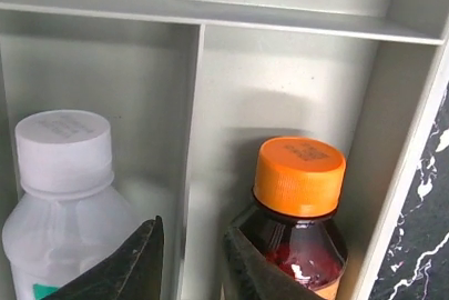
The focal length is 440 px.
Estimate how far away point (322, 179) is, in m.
0.133
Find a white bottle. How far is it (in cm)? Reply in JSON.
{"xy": [69, 222], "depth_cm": 12.9}
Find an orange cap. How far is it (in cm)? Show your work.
Pixel: (300, 170)
Edge pixels: (258, 169), (342, 184)
Apparent size = √((342 − 258)² + (184 − 169)²) = 85 px
True size ≈ 2.7 cm
Distance = focal length × true size / apparent size = 440 × 2.7 / 85 = 14.0 cm
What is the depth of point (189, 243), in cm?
18.6
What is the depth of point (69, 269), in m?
0.130
